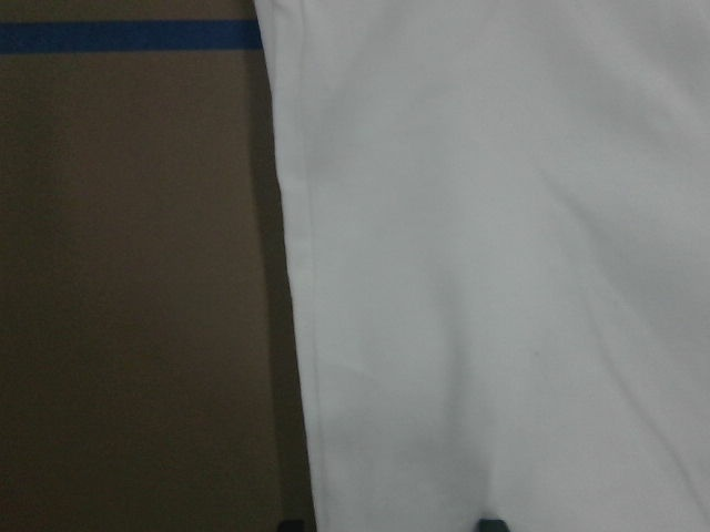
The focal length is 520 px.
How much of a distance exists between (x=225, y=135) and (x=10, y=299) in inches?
3.18

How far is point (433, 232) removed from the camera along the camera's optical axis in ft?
0.54

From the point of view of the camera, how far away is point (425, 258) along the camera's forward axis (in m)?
0.16

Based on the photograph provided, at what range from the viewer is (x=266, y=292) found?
0.16 m

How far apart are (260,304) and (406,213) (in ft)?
0.18

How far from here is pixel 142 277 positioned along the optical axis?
15.7 cm

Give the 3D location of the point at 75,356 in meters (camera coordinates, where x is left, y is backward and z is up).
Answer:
(0.083, -0.153, -0.026)

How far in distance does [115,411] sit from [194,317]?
36mm

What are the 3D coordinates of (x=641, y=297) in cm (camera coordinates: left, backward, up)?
(-9.5, -17.1, -0.9)

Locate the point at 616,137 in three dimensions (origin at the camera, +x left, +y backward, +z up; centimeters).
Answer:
(-8.8, -17.5, 4.4)

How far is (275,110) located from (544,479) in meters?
0.14

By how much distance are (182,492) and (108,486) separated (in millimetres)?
21

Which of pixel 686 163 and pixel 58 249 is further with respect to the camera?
pixel 686 163

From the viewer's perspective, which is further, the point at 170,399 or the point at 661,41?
the point at 661,41

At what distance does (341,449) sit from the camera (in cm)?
15.4

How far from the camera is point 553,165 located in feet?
0.56

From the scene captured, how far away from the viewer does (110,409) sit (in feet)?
0.50

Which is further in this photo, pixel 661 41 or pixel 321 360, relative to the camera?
pixel 661 41

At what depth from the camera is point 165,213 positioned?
159mm

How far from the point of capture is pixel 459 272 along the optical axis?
16.2 centimetres

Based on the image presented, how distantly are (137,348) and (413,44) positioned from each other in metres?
0.13
